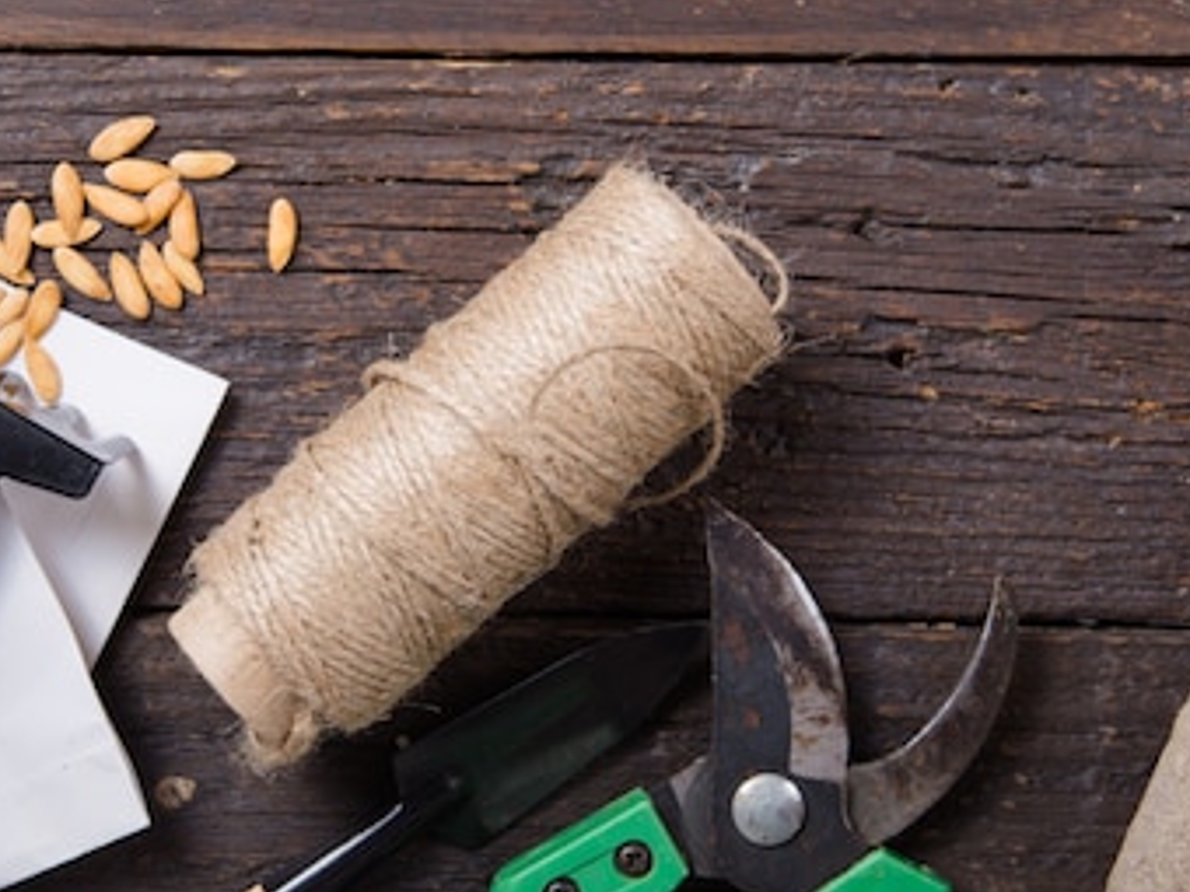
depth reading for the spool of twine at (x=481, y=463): 50.4 cm
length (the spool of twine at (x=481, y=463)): 11.0 cm
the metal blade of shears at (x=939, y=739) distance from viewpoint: 52.8 cm
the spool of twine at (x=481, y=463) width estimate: 4.0 cm
